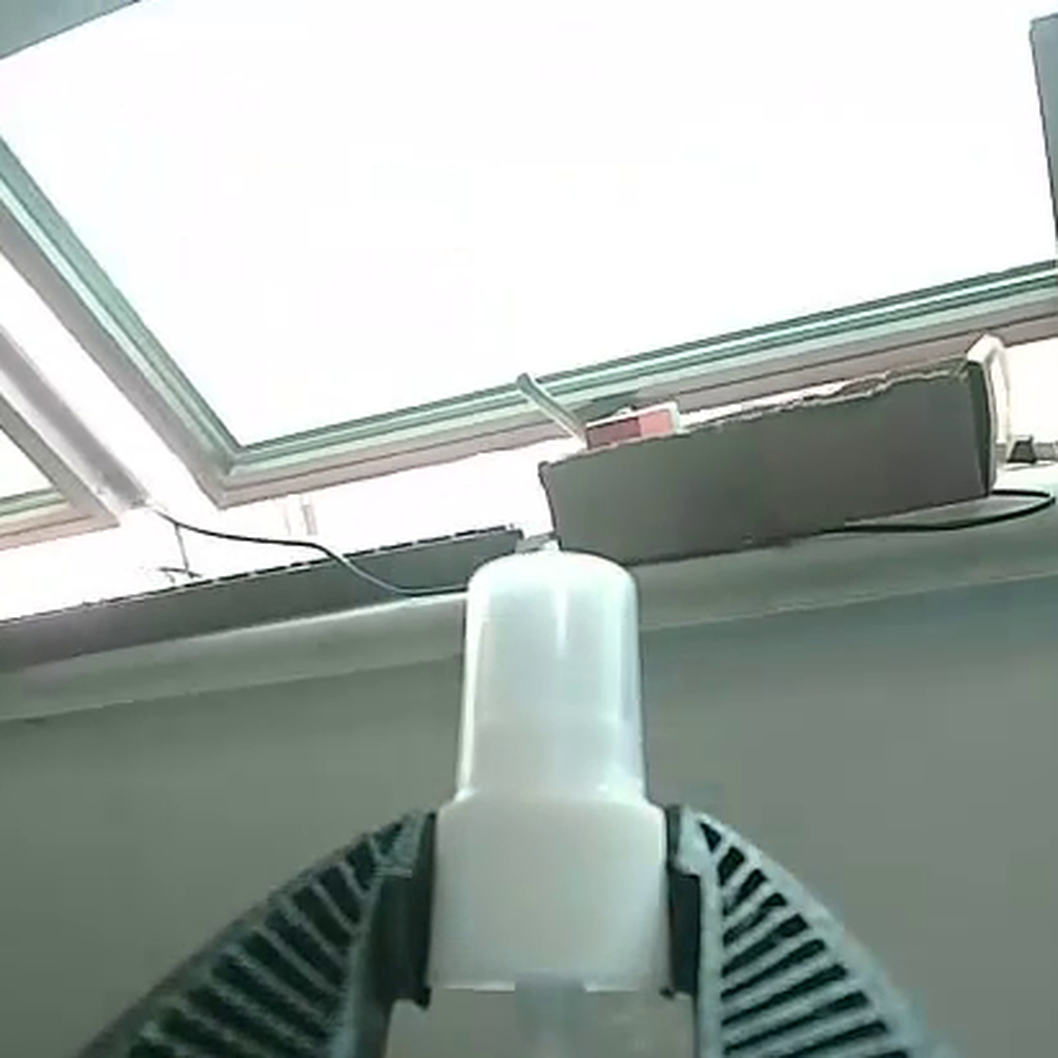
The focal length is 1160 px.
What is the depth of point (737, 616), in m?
0.480
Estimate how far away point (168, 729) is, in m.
0.628
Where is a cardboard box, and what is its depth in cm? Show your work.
Position in the image: (894, 444)
Edge pixels: (557, 536), (1006, 412)
Size in pixels = √((1006 - 557)² + (536 - 412)²) = 466 px
Actual size ≈ 18.3 cm
Depth = focal length × actual size / size in pixels = 1160 × 18.3 / 466 = 45.6 cm
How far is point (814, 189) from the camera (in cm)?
79.2
